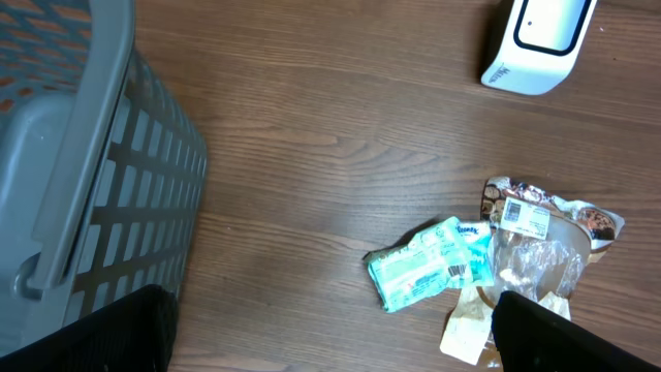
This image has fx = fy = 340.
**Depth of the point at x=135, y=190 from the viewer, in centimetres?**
About 21.6 centimetres.

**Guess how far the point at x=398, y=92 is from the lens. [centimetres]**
About 43.6 centimetres.

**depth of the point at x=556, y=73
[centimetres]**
About 38.3 centimetres.

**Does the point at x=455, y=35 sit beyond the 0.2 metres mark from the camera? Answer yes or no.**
Yes.

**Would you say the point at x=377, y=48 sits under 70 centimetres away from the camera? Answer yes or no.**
Yes.

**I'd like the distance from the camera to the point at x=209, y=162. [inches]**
About 16.4 inches.

